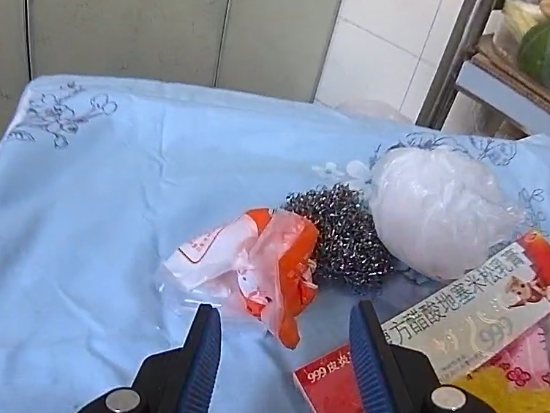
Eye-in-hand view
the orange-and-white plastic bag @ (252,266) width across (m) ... 0.055
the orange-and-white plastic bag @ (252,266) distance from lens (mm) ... 175
